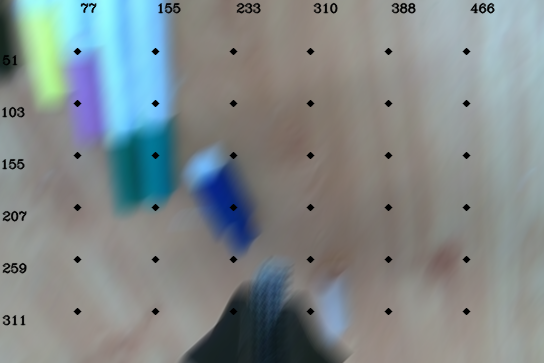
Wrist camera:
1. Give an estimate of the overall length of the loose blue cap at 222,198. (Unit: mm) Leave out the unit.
42
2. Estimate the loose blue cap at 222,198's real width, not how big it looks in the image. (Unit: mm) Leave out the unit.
16
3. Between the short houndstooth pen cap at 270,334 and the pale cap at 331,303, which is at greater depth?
pale cap
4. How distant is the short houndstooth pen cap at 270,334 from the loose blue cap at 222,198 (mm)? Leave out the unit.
70
